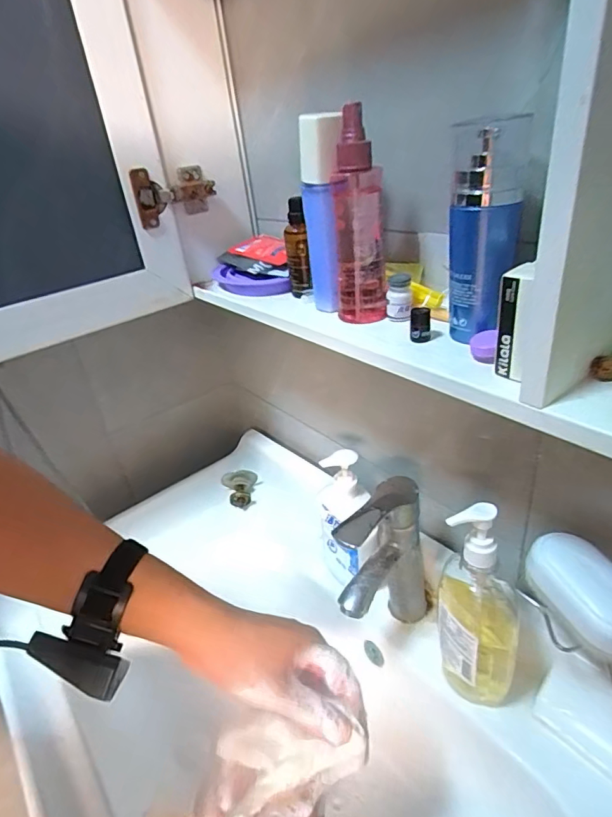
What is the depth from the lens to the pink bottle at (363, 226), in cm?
39.5
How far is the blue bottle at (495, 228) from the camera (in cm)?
33.7
